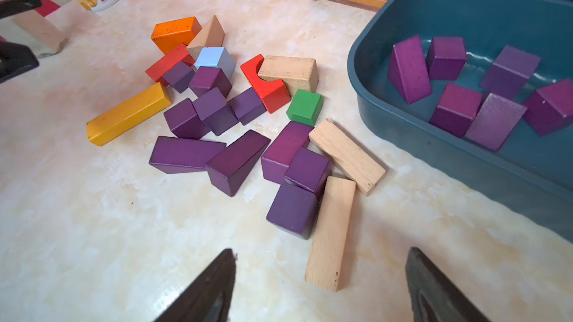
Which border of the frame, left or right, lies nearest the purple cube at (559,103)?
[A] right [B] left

[A]

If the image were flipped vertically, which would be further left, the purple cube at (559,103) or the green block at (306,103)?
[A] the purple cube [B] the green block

[B]

